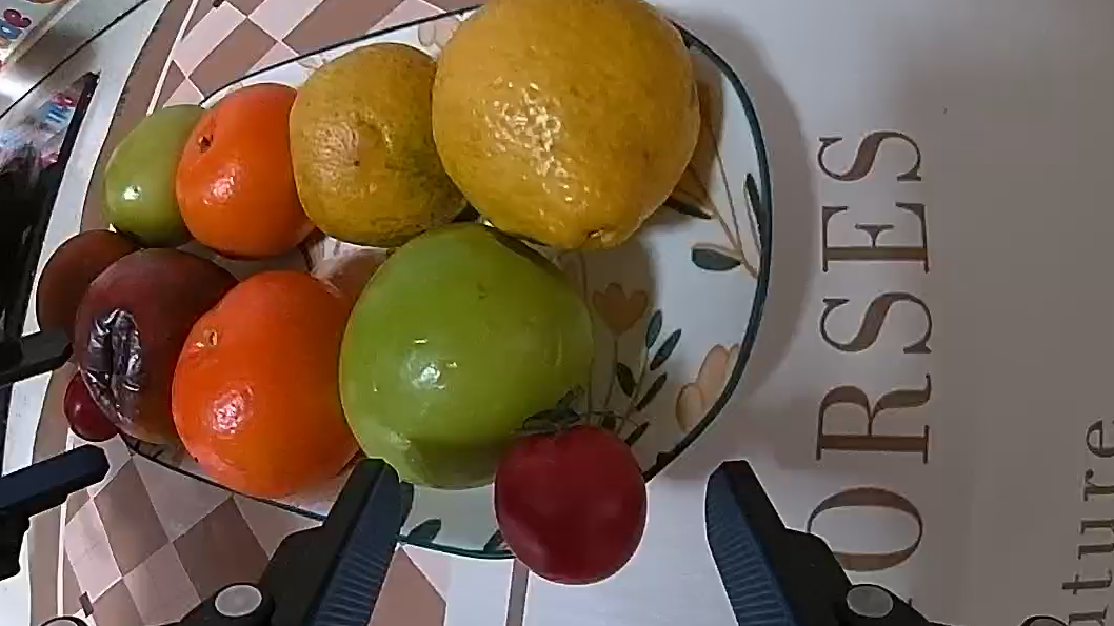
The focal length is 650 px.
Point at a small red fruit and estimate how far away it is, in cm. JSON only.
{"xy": [572, 503], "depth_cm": 10.8}
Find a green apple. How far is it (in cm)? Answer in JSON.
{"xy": [466, 356], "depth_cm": 12.3}
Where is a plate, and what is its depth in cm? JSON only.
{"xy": [740, 266], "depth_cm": 13.6}
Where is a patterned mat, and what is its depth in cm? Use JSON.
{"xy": [1030, 245], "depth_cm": 13.0}
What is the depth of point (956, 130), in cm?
14.4
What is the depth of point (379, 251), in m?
0.20
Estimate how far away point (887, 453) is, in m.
0.14
